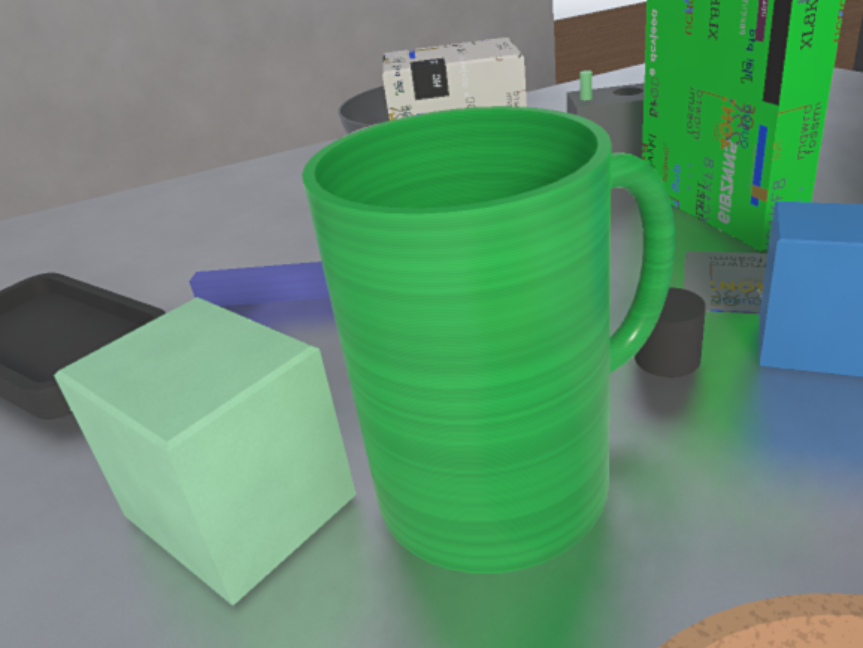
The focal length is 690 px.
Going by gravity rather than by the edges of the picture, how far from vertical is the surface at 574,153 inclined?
0°
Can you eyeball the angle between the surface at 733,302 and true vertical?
90°
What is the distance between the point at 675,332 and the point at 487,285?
126 millimetres
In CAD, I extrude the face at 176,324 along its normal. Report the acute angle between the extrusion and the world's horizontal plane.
90°
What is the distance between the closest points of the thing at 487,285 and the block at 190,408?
7 millimetres
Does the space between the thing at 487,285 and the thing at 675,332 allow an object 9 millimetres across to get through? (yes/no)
yes
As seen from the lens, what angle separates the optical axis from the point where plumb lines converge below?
58°
